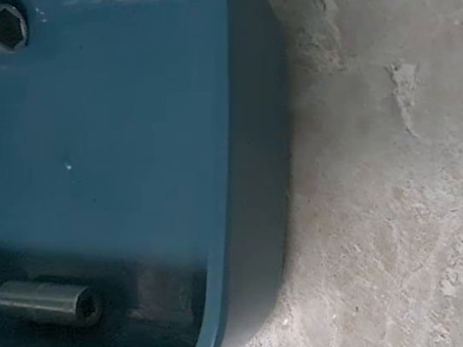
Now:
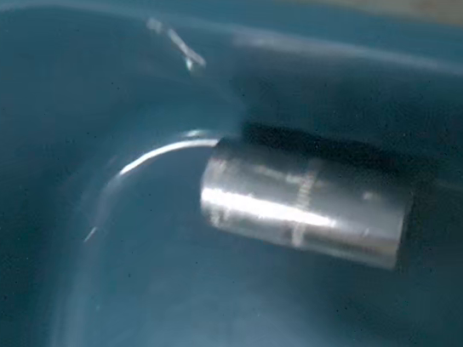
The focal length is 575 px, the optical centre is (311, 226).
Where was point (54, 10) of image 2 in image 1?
out of view
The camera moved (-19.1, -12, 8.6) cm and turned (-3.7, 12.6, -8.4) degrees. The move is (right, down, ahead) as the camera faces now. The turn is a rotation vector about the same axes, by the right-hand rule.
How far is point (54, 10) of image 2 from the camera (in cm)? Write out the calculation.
Same point in image 1: out of view, so can't triangulate
Estimated depth ~ 8.5 cm
